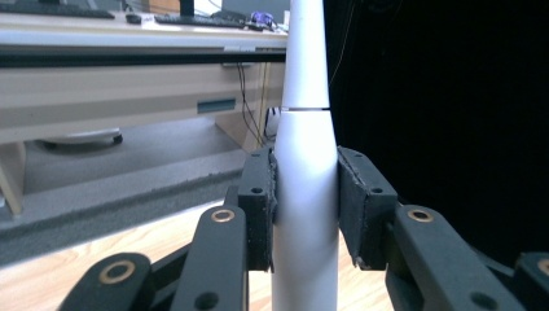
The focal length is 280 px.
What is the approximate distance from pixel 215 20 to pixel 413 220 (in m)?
1.781

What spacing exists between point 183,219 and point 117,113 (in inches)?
38.17

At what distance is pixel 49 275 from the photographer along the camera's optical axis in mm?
322

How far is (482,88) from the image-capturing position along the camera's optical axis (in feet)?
1.703

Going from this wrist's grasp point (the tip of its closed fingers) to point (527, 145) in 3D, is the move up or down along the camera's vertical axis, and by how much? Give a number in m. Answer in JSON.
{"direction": "up", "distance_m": 0.025}

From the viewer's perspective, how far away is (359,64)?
68.3cm

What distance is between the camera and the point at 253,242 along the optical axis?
0.078 metres

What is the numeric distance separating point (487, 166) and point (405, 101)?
0.212 m

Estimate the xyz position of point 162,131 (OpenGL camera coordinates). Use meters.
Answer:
(-0.751, 0.162, -1.877)

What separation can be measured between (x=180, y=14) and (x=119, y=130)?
786 mm

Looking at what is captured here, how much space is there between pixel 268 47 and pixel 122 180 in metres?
1.005

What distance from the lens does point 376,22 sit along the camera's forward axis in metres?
0.650

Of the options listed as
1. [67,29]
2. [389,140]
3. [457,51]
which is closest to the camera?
[457,51]

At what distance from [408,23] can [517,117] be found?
11.07 inches

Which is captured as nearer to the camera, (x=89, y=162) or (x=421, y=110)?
(x=421, y=110)

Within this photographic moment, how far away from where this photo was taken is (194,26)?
135.8 cm

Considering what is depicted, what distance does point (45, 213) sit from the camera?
114.6 centimetres

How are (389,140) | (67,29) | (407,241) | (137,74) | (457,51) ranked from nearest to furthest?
1. (407,241)
2. (457,51)
3. (389,140)
4. (67,29)
5. (137,74)

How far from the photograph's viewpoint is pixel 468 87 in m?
0.539

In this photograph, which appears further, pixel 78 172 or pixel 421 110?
pixel 78 172

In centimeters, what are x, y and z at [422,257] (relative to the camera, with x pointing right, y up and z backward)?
(3.0, -2.0, -5.6)

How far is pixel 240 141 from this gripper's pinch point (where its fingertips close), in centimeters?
175.8

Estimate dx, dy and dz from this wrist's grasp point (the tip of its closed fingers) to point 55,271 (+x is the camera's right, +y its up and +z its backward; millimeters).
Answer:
(-267, -128, -213)

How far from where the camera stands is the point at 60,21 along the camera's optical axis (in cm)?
103.2

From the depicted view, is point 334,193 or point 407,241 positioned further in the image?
point 334,193

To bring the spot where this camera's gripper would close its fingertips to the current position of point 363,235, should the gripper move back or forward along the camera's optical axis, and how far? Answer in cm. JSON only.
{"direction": "back", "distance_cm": 3.5}

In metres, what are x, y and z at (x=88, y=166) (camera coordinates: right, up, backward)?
(-0.961, -0.056, -1.443)
